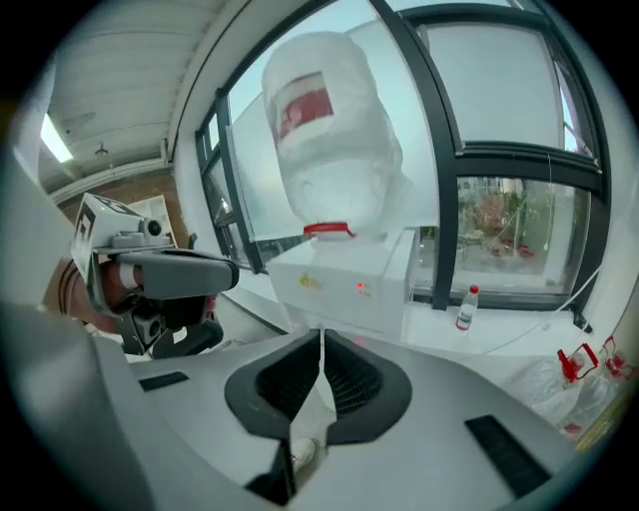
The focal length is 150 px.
<question>Is distance camera to the dispenser seen at (349, 275) smaller than 6.4 inches? Yes or no?</question>
<answer>no</answer>
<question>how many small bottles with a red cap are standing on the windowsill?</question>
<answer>one</answer>
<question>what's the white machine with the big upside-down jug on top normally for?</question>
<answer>dispensing drinking water</answer>
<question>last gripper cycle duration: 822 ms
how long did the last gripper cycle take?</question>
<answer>822 ms</answer>
<question>Relative to the camera, is the spot at pixel (331, 258) farther off than the spot at pixel (354, 269)? Yes or no?</question>
<answer>yes</answer>
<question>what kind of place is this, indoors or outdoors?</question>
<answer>indoors, next to large windows</answer>
